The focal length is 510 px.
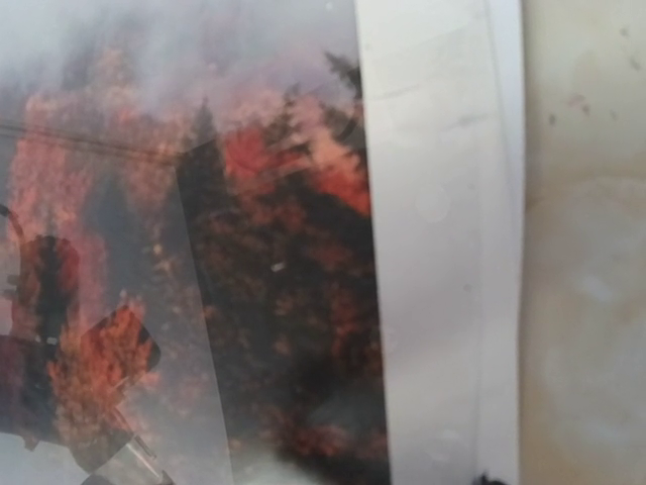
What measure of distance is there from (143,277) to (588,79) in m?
0.108

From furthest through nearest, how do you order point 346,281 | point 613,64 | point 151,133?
point 151,133, point 346,281, point 613,64

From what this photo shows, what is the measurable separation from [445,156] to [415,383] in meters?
0.042

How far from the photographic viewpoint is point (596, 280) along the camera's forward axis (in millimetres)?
81

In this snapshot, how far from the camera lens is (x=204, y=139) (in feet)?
0.387

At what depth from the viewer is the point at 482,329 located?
89 mm

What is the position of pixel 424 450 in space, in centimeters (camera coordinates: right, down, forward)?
(2.0, 3.9, 9.3)

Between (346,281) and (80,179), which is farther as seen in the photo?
(80,179)

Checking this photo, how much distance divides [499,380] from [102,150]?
0.376 ft

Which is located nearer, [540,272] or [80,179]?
[540,272]

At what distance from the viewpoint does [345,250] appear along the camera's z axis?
0.101 m

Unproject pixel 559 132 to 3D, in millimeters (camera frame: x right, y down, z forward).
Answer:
(42, -19, 83)

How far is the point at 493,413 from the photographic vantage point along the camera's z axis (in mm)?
88

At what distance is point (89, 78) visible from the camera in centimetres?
13.8

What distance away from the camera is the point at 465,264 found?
3.55 inches

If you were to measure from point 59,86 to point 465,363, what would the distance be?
0.139 m

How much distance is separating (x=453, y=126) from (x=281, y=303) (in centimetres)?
5.0

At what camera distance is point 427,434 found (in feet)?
0.304

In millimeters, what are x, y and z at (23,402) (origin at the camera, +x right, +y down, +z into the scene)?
(-100, 54, 156)

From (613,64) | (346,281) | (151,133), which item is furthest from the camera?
(151,133)

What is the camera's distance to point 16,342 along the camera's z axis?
157 millimetres

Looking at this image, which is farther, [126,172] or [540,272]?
[126,172]
